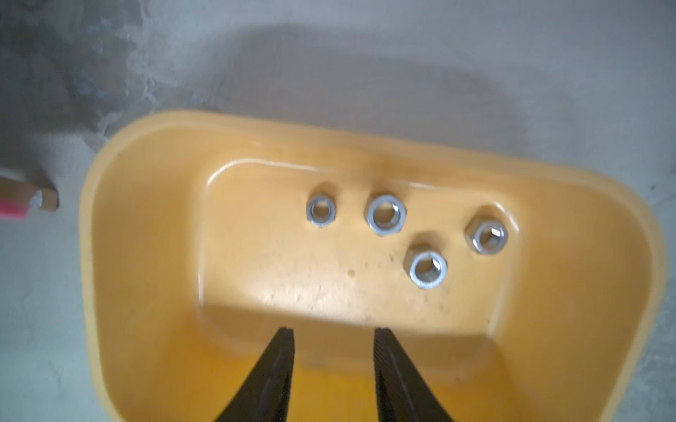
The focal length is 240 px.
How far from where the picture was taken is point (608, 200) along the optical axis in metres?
0.10

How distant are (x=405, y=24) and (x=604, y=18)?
0.12 metres

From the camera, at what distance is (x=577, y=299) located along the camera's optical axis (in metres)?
0.13

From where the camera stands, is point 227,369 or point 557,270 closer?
point 557,270

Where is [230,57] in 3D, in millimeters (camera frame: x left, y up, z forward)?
(64, 88, 148)

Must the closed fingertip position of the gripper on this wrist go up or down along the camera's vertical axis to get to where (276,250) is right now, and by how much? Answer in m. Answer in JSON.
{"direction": "up", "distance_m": 0.024}

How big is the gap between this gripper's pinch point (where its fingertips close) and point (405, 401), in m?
0.04

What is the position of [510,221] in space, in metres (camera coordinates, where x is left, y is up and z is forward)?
(-0.120, -0.008, 0.161)

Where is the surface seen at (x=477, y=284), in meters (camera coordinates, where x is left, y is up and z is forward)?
(-0.103, -0.050, 0.170)

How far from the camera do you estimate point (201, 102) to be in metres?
0.15

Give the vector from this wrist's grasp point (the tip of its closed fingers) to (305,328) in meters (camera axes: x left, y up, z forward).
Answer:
(0.022, -0.033, 0.083)

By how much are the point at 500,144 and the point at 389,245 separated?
94 mm

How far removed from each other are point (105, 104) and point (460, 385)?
0.31 m

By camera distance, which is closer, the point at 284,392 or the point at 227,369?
the point at 284,392

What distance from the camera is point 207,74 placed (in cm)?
15.0

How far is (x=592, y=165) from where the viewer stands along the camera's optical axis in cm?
15.5

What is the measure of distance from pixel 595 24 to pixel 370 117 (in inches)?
5.49

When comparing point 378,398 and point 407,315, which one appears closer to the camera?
point 378,398

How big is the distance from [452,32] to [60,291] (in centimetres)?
32.8

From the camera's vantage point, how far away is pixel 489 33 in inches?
5.59

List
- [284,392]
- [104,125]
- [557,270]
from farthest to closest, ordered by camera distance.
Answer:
[104,125] → [557,270] → [284,392]

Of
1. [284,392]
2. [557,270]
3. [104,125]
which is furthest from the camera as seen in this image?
[104,125]

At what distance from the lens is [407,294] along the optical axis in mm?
173

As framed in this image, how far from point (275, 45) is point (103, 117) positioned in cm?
12.3

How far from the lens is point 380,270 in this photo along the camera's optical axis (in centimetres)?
16.9

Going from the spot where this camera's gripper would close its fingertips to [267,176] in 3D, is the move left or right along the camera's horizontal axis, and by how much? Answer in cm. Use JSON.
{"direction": "left", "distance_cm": 4.5}

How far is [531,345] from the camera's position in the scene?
15.1 cm
